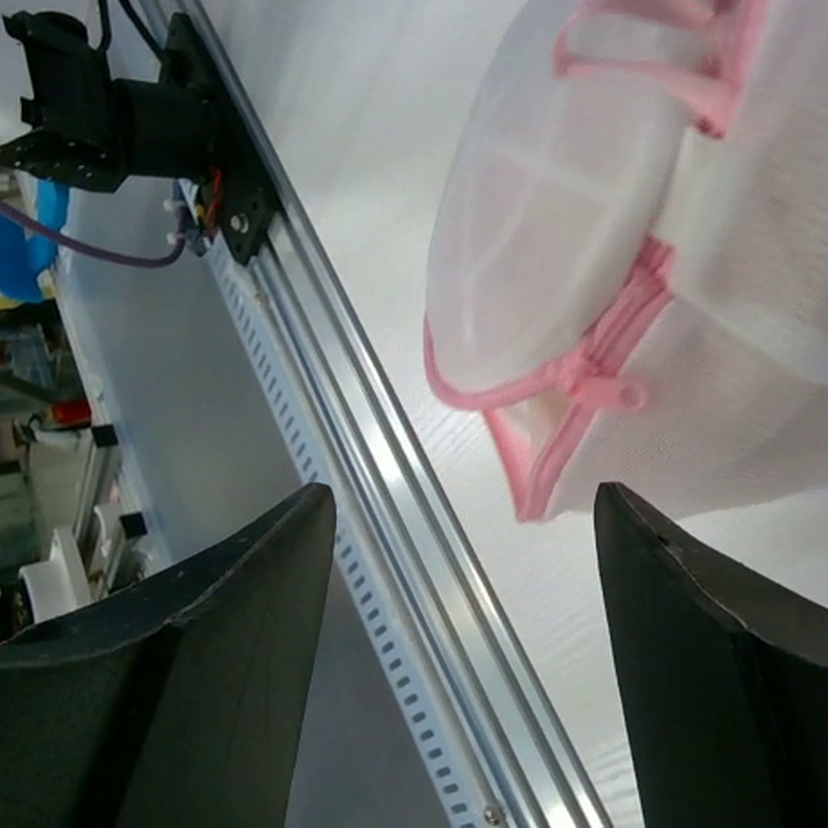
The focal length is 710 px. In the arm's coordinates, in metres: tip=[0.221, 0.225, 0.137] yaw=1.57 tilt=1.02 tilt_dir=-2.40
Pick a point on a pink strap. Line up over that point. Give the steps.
Pink strap: pixel (650, 0)
Where the gripper would land: (596, 460)
Gap right in the picture ≈ 0.008 m
Gap up in the picture ≈ 0.106 m
Picture right, in the arm's axes = (cos(yaw), sin(yaw)) = (cos(1.57), sin(1.57)) = (0.001, 1.000)
Picture up, in the arm's axes = (-sin(yaw), cos(yaw)) = (-1.000, 0.001)
Move = gap right × picture right + gap up × picture up = 0.008 × (0.001, 1.000) + 0.106 × (-1.000, 0.001) = (-0.106, 0.008) m
Target = tip + move = (0.221, 0.225) + (-0.106, 0.008) = (0.115, 0.233) m
Distance to move = √((-0.106)² + 0.008²) = 0.106 m
Lined up already (within 0.02 m)? 0.106 ≥ 0.02, so no
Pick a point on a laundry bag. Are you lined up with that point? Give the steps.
Laundry bag: pixel (746, 233)
Where the gripper would land: (596, 460)
Gap right in the picture ≈ 0.037 m
Gap up in the picture ≈ 0.055 m
Picture right, in the arm's axes = (cos(yaw), sin(yaw)) = (cos(1.57), sin(1.57)) = (0.001, 1.000)
Picture up, in the arm's axes = (-sin(yaw), cos(yaw)) = (-1.000, 0.001)
Move = gap right × picture right + gap up × picture up = 0.037 × (0.001, 1.000) + 0.055 × (-1.000, 0.001) = (-0.055, 0.037) m
Target = tip + move = (0.221, 0.225) + (-0.055, 0.037) = (0.166, 0.262) m
Distance to move = √((-0.055)² + 0.037²) = 0.066 m
Lined up (within 0.02 m)? 0.066 ≥ 0.02, so no
